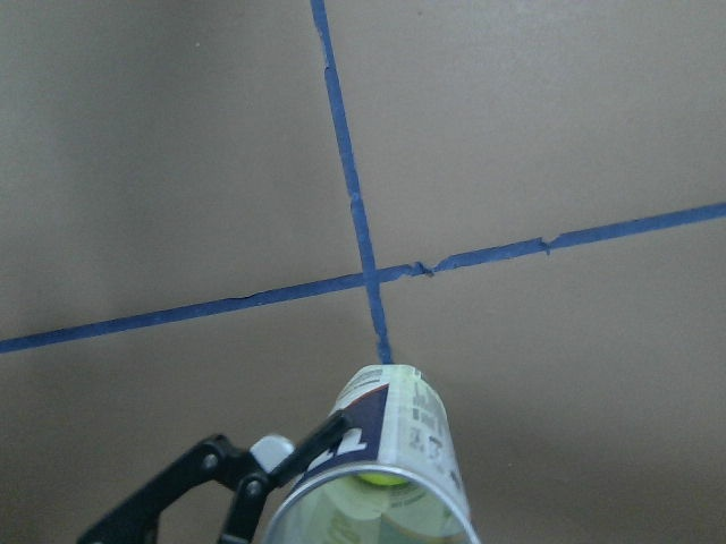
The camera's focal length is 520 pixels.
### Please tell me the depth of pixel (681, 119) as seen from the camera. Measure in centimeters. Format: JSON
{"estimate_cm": 36.7}

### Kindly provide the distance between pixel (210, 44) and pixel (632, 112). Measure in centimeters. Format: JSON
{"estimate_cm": 31.7}

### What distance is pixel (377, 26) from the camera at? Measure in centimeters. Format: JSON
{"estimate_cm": 39.2}

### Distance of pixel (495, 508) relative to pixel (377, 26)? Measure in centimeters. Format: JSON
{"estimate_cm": 36.1}

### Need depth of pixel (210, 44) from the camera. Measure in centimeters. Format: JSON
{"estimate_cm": 40.5}

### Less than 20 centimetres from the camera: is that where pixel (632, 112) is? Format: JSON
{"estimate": false}

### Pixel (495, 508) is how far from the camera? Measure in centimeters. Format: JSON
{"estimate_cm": 37.0}

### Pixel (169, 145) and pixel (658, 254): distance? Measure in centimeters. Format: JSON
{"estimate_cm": 36.7}

